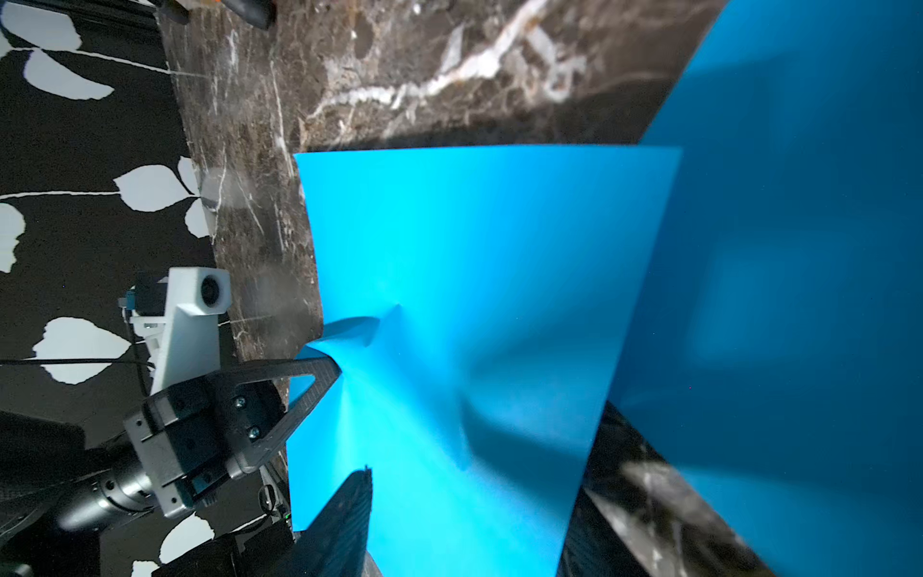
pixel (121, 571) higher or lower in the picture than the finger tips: Lower
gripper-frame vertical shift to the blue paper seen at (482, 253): Up by 51 mm
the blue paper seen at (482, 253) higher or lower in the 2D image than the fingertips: Higher
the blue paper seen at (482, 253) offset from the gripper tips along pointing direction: 39 mm
